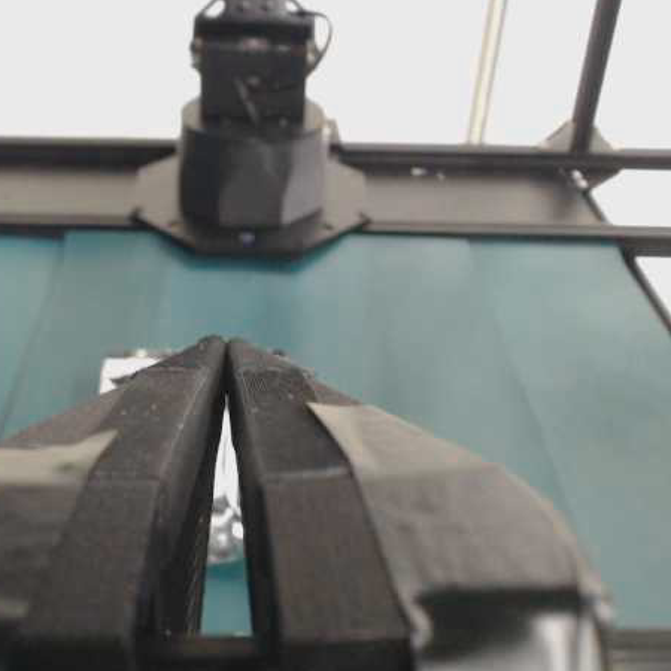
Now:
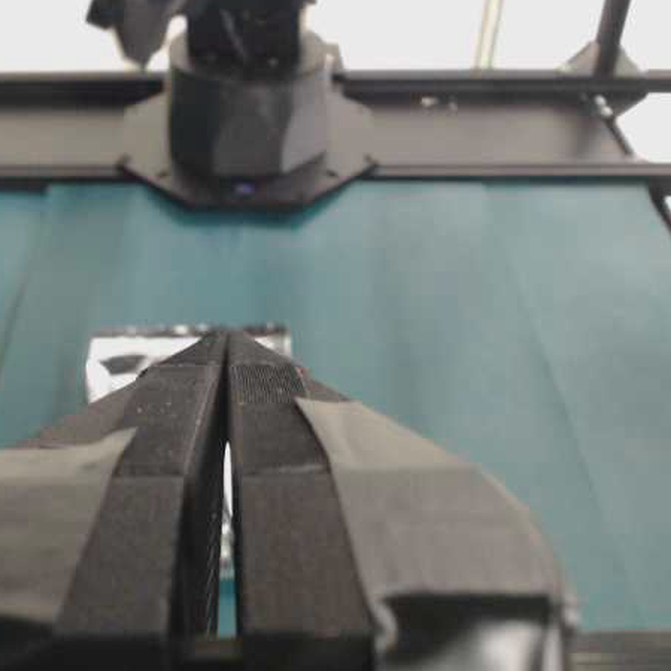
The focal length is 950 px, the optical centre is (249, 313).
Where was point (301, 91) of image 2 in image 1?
[302, 150]
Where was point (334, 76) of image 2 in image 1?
[332, 146]
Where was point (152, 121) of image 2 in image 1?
[164, 179]
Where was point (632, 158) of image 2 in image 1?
[606, 223]
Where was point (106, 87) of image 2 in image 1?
[122, 152]
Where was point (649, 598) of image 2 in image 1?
[615, 589]
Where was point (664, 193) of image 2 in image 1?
[634, 253]
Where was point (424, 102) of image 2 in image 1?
[414, 172]
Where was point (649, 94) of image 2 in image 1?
[622, 170]
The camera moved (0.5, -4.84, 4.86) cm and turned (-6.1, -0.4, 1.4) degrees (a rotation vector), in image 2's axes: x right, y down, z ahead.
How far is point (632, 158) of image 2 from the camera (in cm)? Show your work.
Same point in image 1: (606, 223)
Lens distortion: small
With the camera's turn undone = (606, 223) rotated by (6.1, 0.4, -1.4) degrees = (616, 110)
Parallax in y = 110 - 158 = -48 px
Pixels from centre = 110 - 313 = -203 px
Depth = (focal length * move down - pixels from centre * move ahead) / parallax = (950 * (-4.84) - (-203) * 4.86) / (-48) = (-4598 - (-986.58)) / (-48) = -3611.42 / (-48) = 75.2 cm
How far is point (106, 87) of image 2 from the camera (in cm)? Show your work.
Same point in image 1: (122, 152)
Lens distortion: small
With the camera's turn undone = (122, 152) rotated by (6.1, 0.4, -1.4) degrees = (121, 49)
Parallax in y = 49 - 87 = -38 px
Pixels from centre = 49 - 313 = -264 px
Depth = (focal length * move down - pixels from centre * move ahead) / parallax = (950 * (-4.84) - (-264) * 4.86) / (-38) = (-4598 - (-1283.04)) / (-38) = -3314.96 / (-38) = 87.2 cm
